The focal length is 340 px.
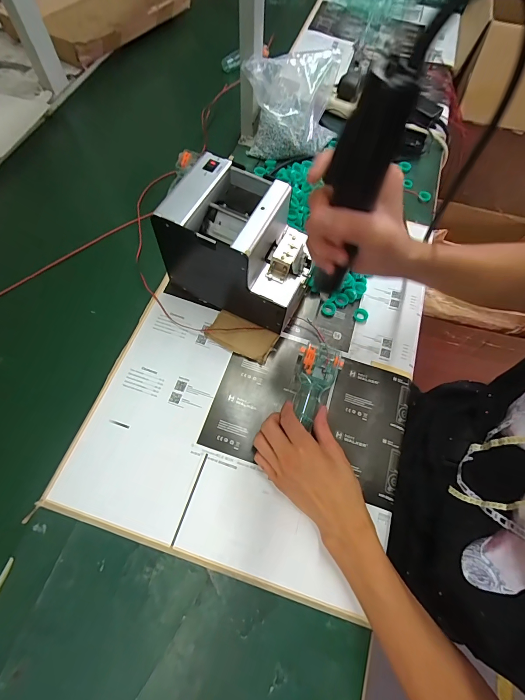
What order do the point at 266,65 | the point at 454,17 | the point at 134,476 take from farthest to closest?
the point at 454,17
the point at 266,65
the point at 134,476

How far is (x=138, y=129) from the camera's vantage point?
100.5 cm

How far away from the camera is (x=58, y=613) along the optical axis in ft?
1.14

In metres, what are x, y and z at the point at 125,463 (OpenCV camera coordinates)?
(-0.166, 0.137, 0.412)

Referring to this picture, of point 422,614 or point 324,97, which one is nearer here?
point 422,614

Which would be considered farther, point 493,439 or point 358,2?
point 358,2

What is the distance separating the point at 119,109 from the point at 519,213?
1.18m

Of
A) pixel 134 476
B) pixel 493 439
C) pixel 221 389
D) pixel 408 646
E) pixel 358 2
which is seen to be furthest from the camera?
pixel 358 2

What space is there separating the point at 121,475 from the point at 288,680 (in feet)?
0.90

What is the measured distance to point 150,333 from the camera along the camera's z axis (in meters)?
0.48

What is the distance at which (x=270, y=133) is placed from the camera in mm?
619

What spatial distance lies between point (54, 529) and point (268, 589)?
0.25 m

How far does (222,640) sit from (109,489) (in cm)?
19.9

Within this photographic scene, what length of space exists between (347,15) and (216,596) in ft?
4.23

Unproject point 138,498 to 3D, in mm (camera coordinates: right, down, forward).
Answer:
(-146, 174, 398)

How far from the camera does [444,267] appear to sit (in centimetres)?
35.2

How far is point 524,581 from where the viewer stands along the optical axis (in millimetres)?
290

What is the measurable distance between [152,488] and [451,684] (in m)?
0.34

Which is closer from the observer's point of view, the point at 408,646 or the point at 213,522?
the point at 408,646

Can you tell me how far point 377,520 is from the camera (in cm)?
40.5

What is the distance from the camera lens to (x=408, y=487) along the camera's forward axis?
1.500ft

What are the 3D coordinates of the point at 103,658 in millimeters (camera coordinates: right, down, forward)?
(-156, 304, 333)

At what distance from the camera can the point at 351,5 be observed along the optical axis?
0.89 metres
